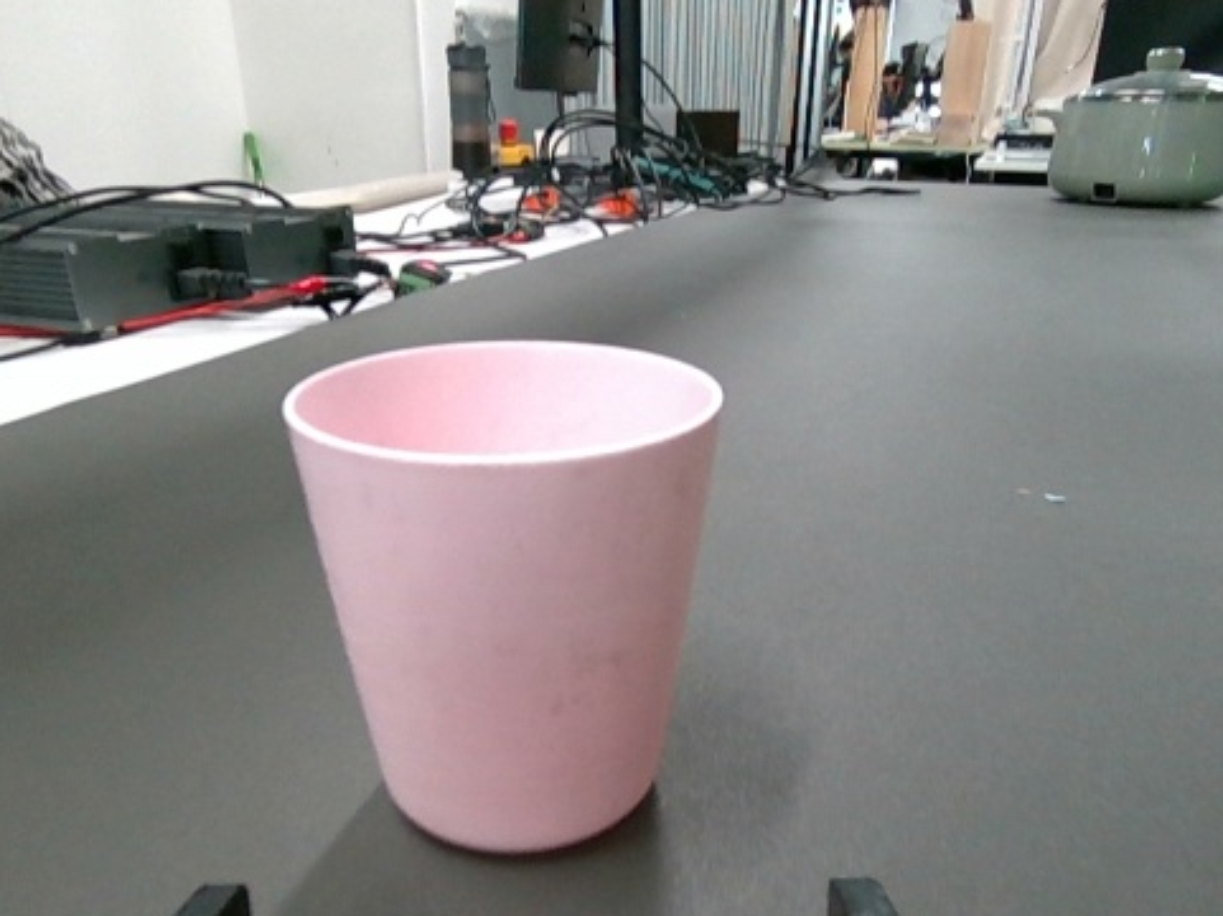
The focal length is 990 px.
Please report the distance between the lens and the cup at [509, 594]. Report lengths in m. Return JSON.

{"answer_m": 0.152}

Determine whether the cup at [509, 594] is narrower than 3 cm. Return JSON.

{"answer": false}

